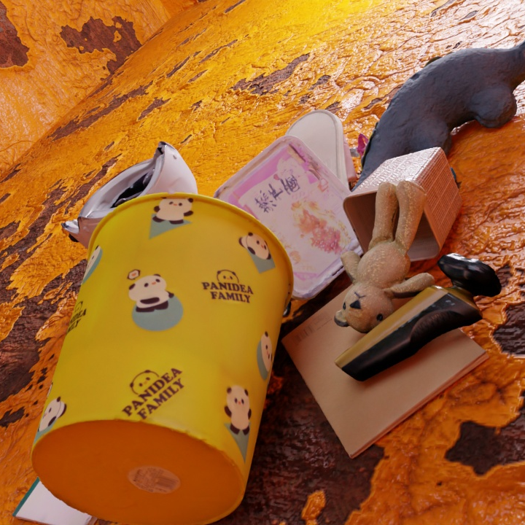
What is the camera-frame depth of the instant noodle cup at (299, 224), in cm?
80.7
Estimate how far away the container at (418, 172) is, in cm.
74.0
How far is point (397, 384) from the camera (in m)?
0.660
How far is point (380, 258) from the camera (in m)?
0.621
